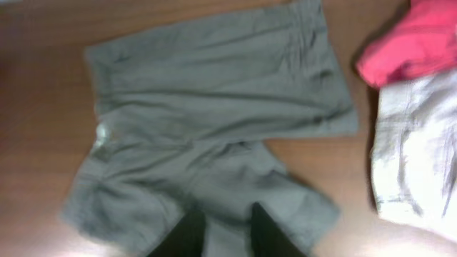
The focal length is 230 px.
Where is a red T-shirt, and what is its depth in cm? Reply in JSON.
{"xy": [421, 38], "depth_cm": 36.6}
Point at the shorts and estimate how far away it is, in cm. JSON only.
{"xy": [215, 107], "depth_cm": 46.9}
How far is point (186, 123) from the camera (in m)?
0.479
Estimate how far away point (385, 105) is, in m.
0.380
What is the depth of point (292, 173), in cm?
42.2
